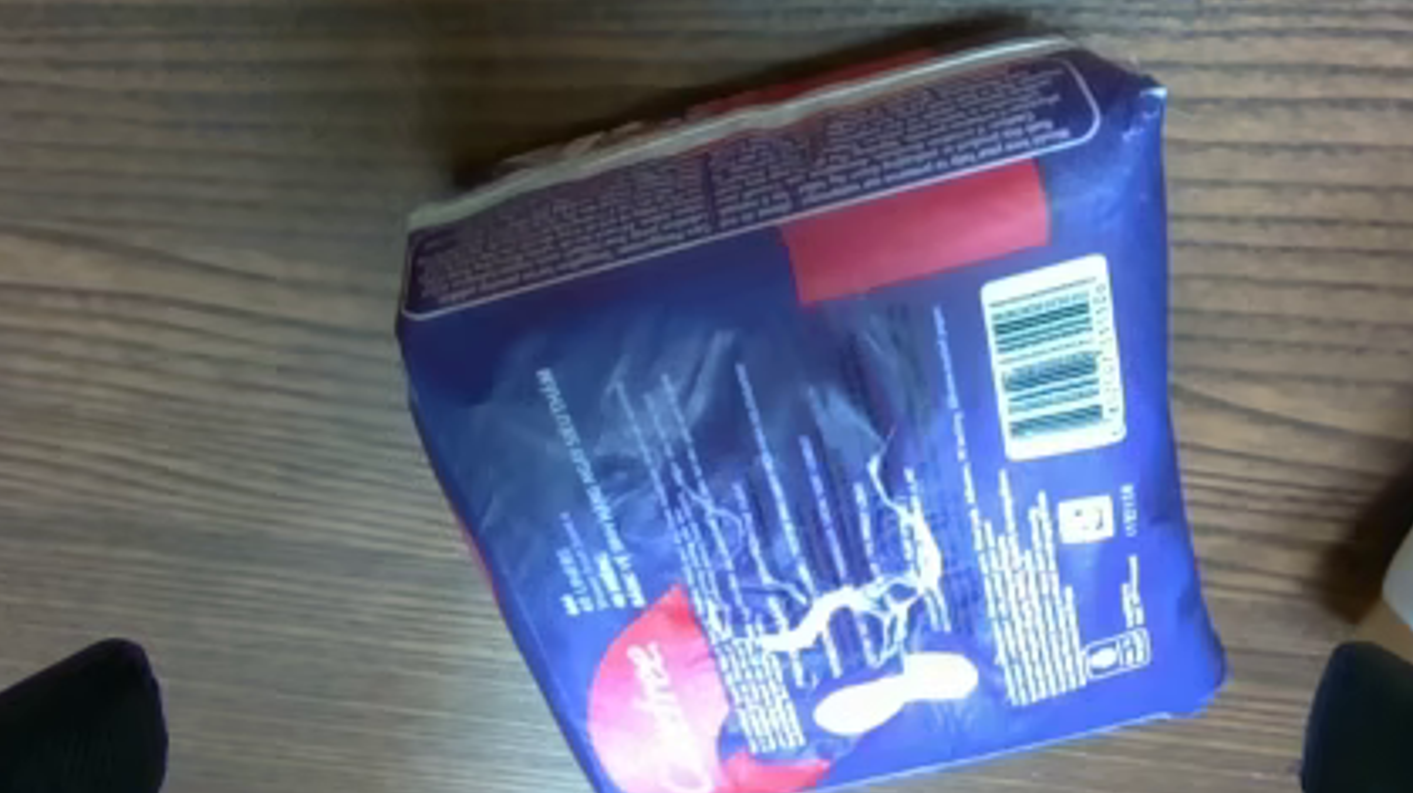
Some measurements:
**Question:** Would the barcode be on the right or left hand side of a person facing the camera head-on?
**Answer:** Left.

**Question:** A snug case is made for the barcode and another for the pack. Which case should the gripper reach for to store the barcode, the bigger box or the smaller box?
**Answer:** The smaller box.

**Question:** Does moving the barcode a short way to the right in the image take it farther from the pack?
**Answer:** Yes.

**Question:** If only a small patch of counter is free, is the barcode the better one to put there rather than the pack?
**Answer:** Yes.

